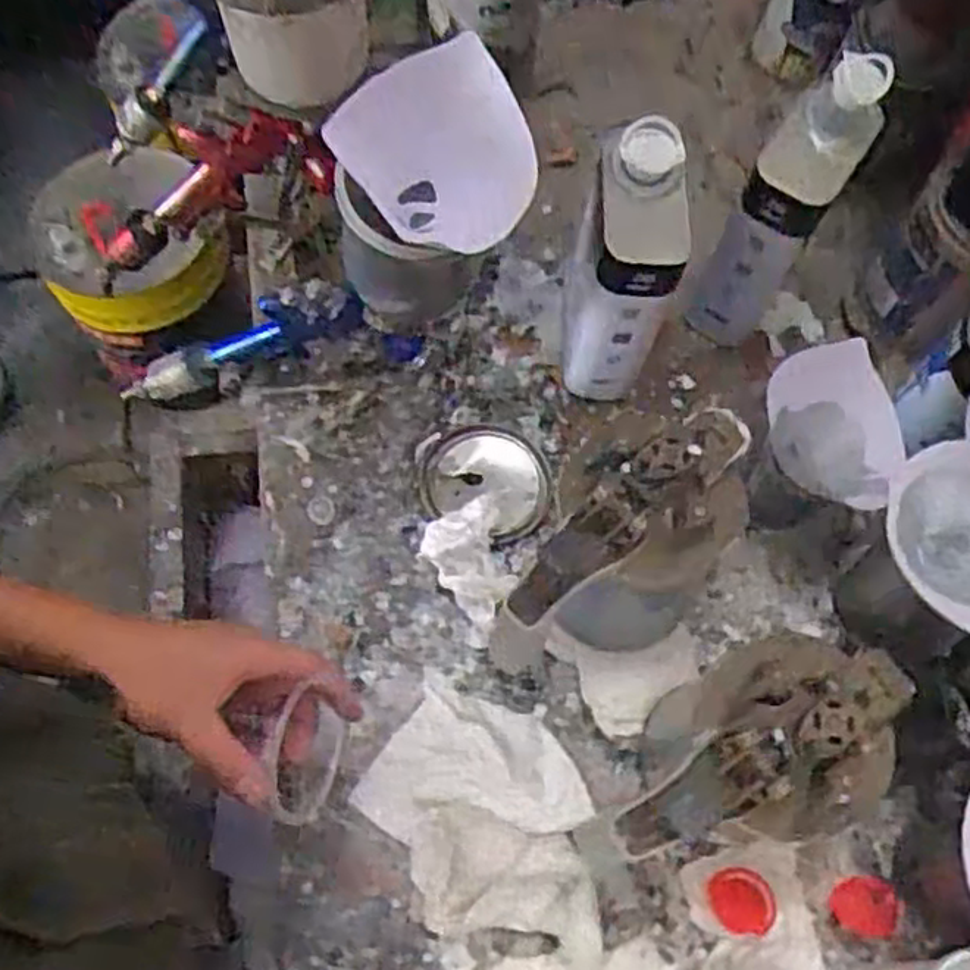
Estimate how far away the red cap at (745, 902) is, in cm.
63.5
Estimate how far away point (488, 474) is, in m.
0.739
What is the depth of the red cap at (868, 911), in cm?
64.2
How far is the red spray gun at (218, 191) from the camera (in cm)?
79.4
